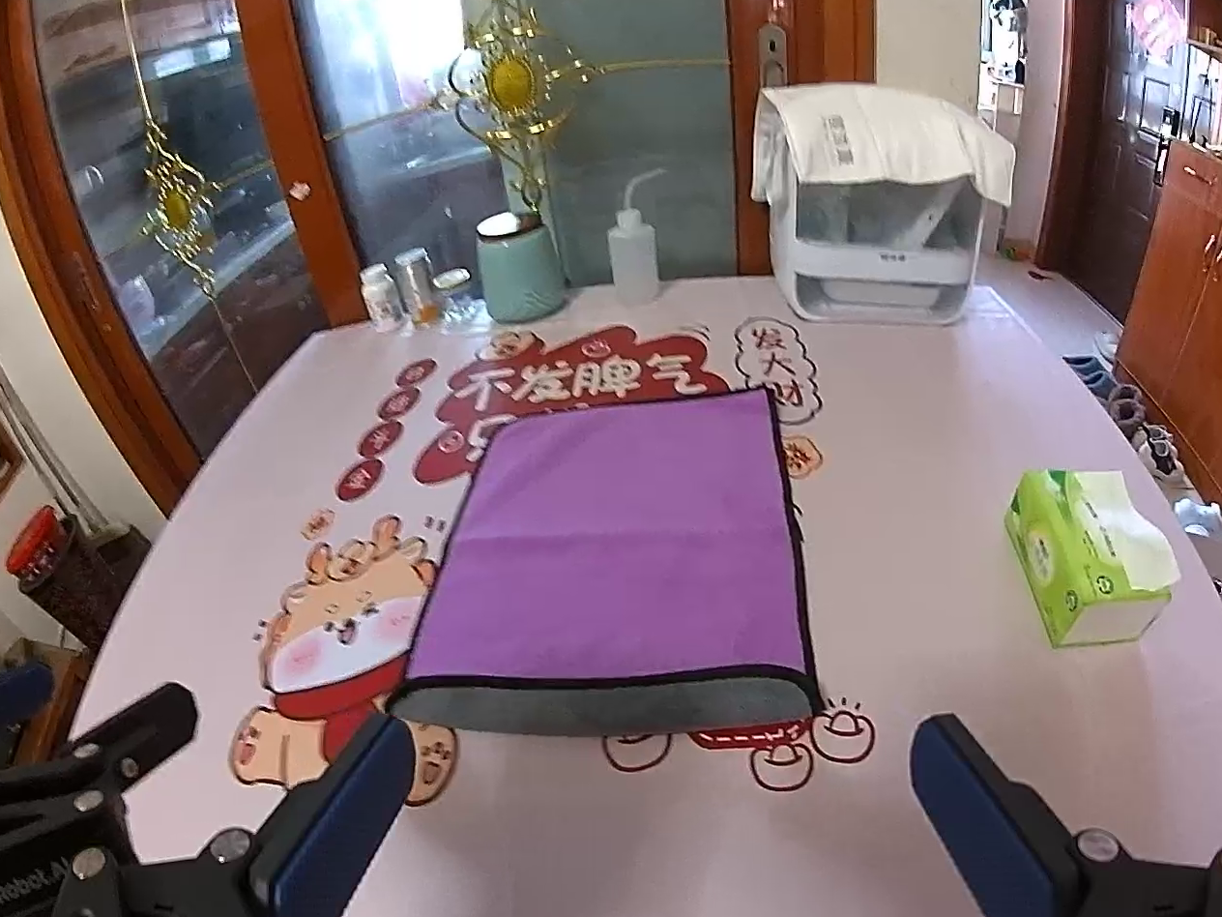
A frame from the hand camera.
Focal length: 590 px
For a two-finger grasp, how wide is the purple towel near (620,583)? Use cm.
29.6 centimeters
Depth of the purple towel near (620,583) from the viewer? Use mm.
446 millimeters
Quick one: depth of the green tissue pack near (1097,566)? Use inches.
13.3 inches
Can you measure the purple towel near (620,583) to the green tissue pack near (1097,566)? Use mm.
359 millimeters
